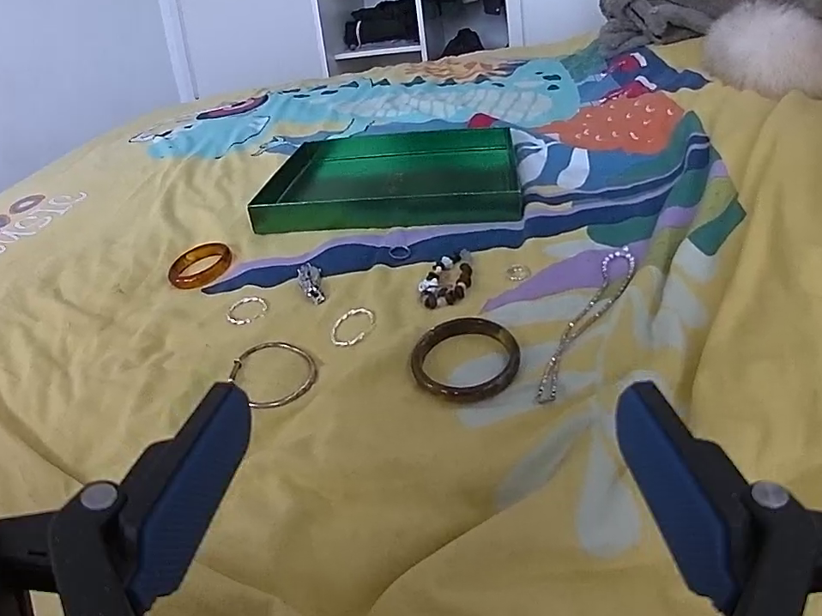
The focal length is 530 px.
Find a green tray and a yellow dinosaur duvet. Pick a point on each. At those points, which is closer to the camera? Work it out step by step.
Green tray: pixel (414, 178), depth ≈ 67.1 cm
Yellow dinosaur duvet: pixel (420, 585), depth ≈ 22.4 cm
Comparison: 22.4 < 67.1
Closer to the camera: yellow dinosaur duvet
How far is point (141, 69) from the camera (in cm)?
236.0
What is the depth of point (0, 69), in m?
1.498
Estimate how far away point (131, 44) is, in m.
2.272
